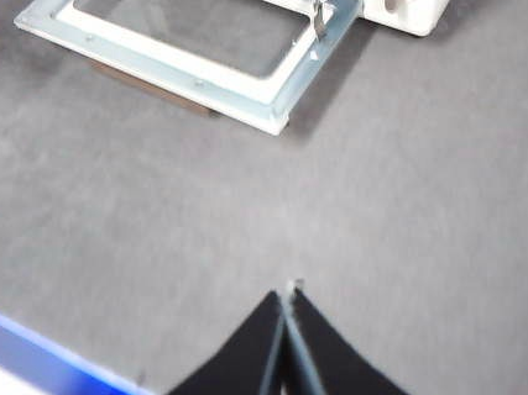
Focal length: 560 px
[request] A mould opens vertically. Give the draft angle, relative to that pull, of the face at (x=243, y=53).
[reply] 90°
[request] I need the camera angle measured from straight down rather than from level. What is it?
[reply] 28°
